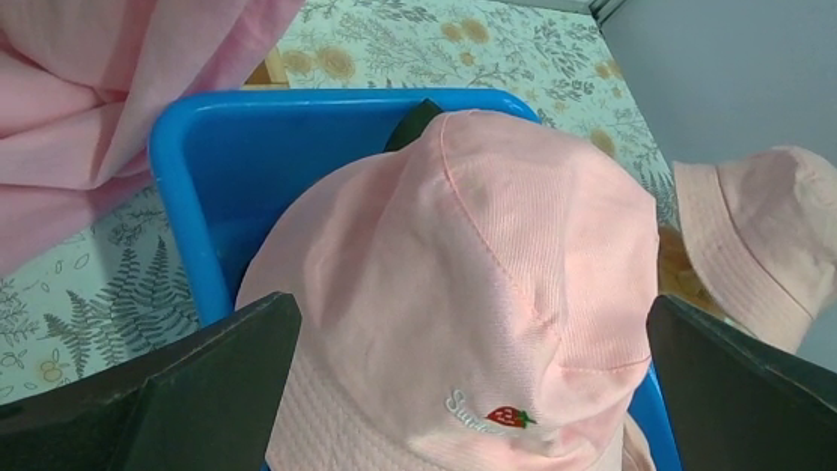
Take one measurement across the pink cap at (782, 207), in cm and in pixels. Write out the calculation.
True size ~ 15.2 cm
Edge pixels: (707, 288), (826, 161)
Size in pixels = sqrt((826 - 707)**2 + (288 - 161)**2) = 174 px
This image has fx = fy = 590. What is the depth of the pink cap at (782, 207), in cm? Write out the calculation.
Depth = focal length * true size / size in pixels = 590 * 15.2 / 174 = 51.5 cm
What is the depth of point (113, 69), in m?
0.37
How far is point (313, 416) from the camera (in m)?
0.26
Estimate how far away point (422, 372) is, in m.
0.23
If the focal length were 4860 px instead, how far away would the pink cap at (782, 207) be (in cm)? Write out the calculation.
Depth = focal length * true size / size in pixels = 4860 * 15.2 / 174 = 424.6 cm
